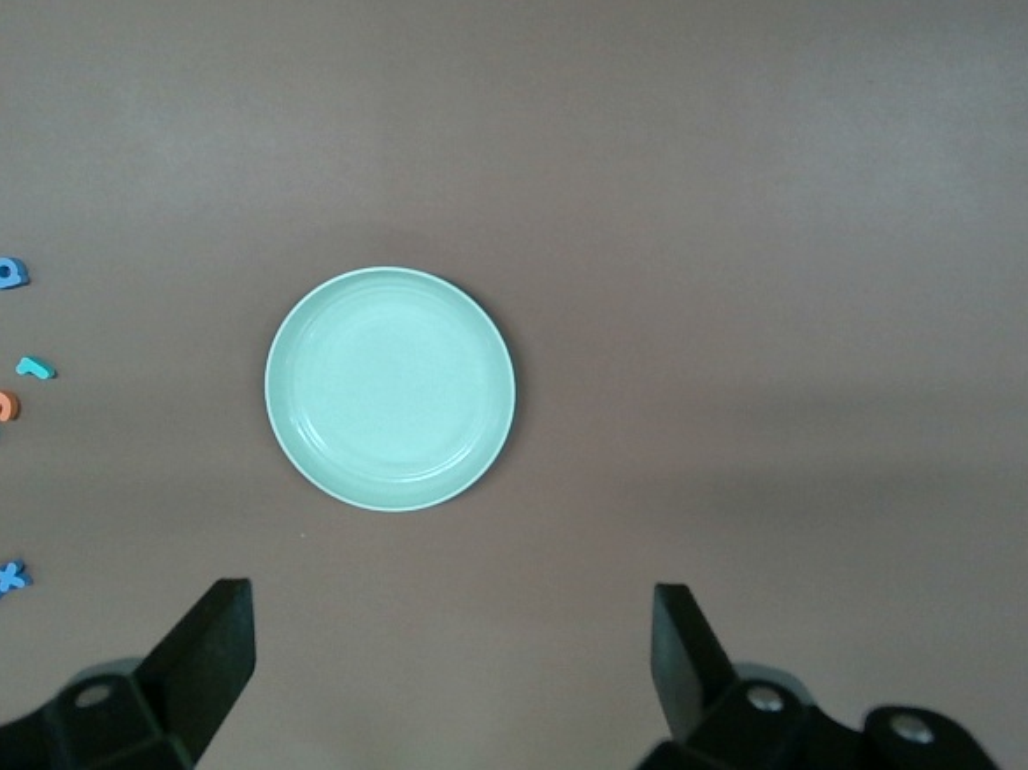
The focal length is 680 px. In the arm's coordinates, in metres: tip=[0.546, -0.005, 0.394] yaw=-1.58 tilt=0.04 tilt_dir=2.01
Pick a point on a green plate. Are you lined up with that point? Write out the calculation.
Green plate: at (388, 367)
Going straight down, the gripper lands at: (503, 364)
Gap right in the image ≈ -0.094 m
Gap up in the image ≈ -0.006 m
Image right, in the arm's axes = (cos(yaw), sin(yaw)) = (cos(-1.58), sin(-1.58)) = (-0.009, -1.000)
Image up, in the arm's axes = (-sin(yaw), cos(yaw)) = (1.000, -0.009)
Move = gap right · image right + gap up · image up = -0.094 · (-0.009, -1.000) + (-0.006) · (1.000, -0.009) = (-0.005, 0.094) m
New position = tip + move = (0.546, -0.005) + (-0.005, 0.094) = (0.541, 0.089) m
Length of the move = √((-0.005)² + 0.094²) = 0.094 m
Lined up (within 0.02 m)? 0.094 ≥ 0.02, so no
